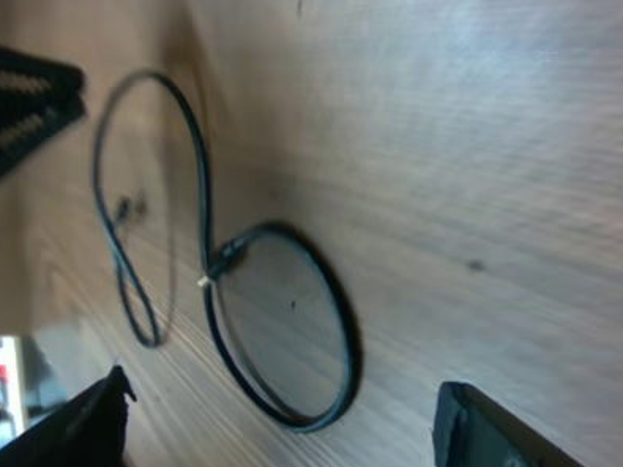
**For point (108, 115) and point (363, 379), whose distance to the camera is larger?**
point (108, 115)

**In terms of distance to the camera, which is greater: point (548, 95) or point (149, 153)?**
point (149, 153)

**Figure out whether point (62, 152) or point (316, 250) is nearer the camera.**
point (316, 250)

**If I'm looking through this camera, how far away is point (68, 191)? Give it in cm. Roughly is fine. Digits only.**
56

